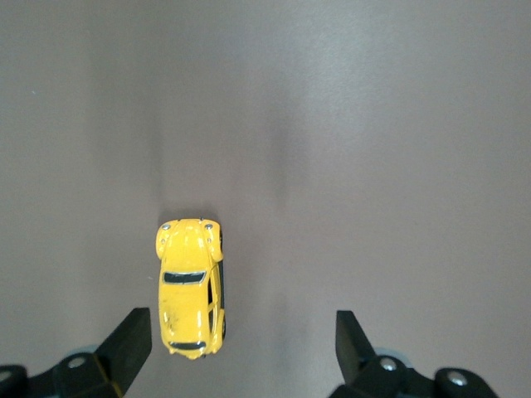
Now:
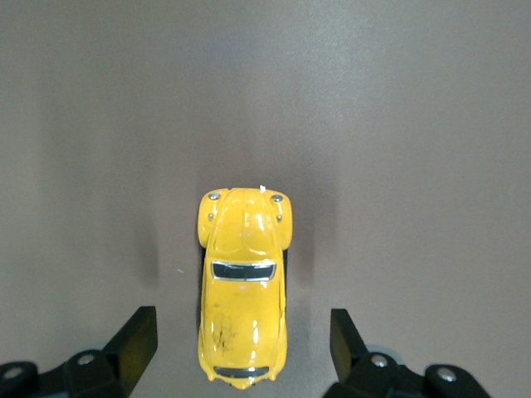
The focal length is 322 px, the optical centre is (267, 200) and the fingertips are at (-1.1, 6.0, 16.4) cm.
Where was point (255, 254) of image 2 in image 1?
[192, 266]
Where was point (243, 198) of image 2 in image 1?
[185, 228]
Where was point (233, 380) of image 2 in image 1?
[185, 352]
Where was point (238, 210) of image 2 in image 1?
[181, 236]
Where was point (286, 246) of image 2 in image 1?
[219, 258]
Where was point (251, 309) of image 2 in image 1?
[187, 302]
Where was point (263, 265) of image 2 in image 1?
[197, 273]
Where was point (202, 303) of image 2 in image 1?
[158, 300]
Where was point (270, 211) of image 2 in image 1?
[203, 235]
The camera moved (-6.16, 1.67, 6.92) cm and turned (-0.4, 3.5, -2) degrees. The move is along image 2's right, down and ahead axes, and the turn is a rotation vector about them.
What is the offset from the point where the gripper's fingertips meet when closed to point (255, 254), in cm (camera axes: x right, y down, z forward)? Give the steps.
Match in image 1: (192, 266)
Lens distortion: small
Without the rotation = (192, 266) rotated by (0.4, -3.5, 2) degrees = (169, 262)
Parallax in x = 169 − 255 = -86 px
Pixels from centre = 169 − 267 = -98 px
Depth = (focal length × move right − pixels from centre × move ahead) / parallax = (322 × (-6.16) − (-98) × 6.92) / (-86) = (-1983.52 − (-678.16)) / (-86) = -1305.36 / (-86) = 15.2 cm
Right of the camera = (x − centre x) × depth / focal length = (255 − 267) × 15.2 / 322 = -0.6 cm
Down from the camera = (y − centre y) × depth / focal length = (254 − 200) × 15.2 / 322 = 2.5 cm
Offset = (right, down, depth) − fingertips = (-0.6, 2.5, 15.2) − (-1.1, 6.0, 16.4) = (0.5, -3.5, -1.2) cm
Between the fingers? no
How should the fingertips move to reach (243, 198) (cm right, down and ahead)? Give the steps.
Match in image 1: (185, 228)
Lens distortion: small
Without the rotation = (185, 228) rotated by (0.4, -3.5, 2) degrees = (163, 223)
Parallax in x = 163 − 243 = -80 px
Pixels from centre = 163 − 267 = -104 px
Depth = (focal length × move right − pixels from centre × move ahead) / parallax = (322 × (-6.16) − (-104) × 6.92) / (-80) = (-1983.52 − (-719.68)) / (-80) = -1263.84 / (-80) = 15.8 cm
Right of the camera = (x − centre x) × depth / focal length = (243 − 267) × 15.8 / 322 = -1.2 cm
Down from the camera = (y − centre y) × depth / focal length = (198 − 200) × 15.8 / 322 = -0.1 cm
Offset = (right, down, depth) − fingertips = (-1.2, -0.1, 15.8) − (-1.1, 6.0, 16.4) = (-0.1, -6.1, -0.6) cm
Between the fingers? no
